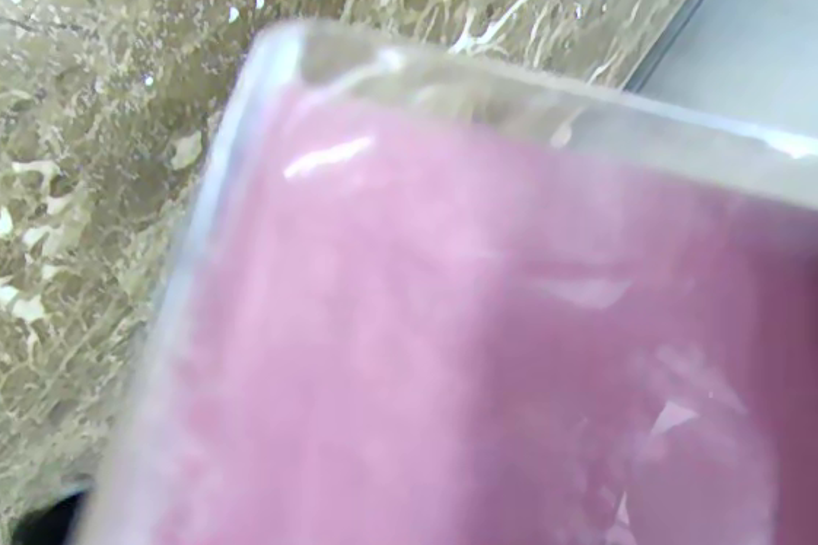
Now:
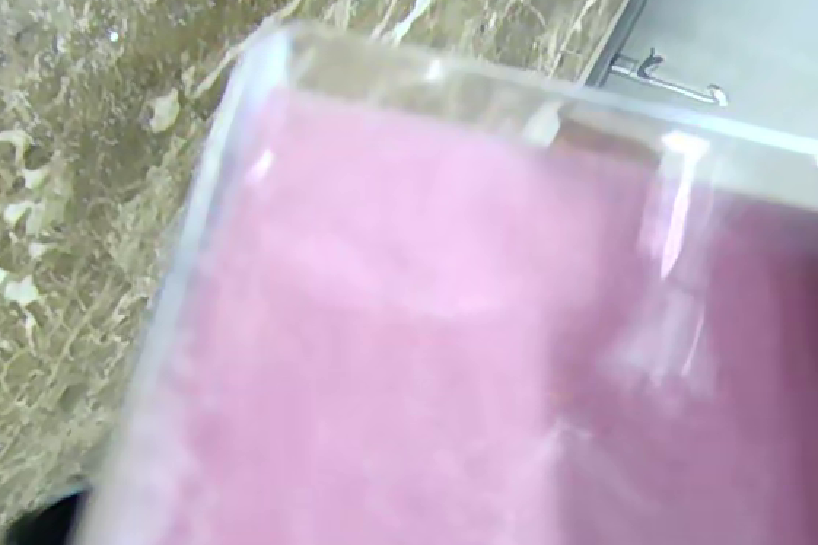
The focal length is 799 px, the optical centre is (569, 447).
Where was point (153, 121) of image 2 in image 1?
[175, 159]
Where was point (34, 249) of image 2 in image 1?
[46, 271]
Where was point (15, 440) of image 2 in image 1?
[1, 449]
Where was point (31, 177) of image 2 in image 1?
[54, 204]
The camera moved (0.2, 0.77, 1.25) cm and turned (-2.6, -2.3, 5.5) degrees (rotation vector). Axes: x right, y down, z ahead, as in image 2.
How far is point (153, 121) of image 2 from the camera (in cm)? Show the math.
Same point in image 1: (175, 159)
Lens distortion: small
Without the rotation = (175, 159) rotated by (2.6, 2.3, -5.5) degrees = (181, 161)
Shift in y = 161 - 121 = 40 px
Pixels from centre = 161 - 447 = -286 px
Depth = (focal length × move down - pixels from centre × move ahead) / shift = (799 × 0.77 - (-286) × 1.25) / 40 = (615.23 - (-357.5)) / 40 = 972.73 / 40 = 24.3 cm
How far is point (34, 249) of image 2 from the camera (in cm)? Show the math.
Same point in image 1: (46, 271)
Lens distortion: small
Without the rotation = (46, 271) rotated by (2.6, 2.3, -5.5) degrees = (70, 287)
Shift in y = 287 - 249 = 38 px
Pixels from centre = 287 - 447 = -160 px
Depth = (focal length × move down - pixels from centre × move ahead) / shift = (799 × 0.77 - (-160) × 1.25) / 38 = (615.23 - (-200)) / 38 = 815.23 / 38 = 21.5 cm
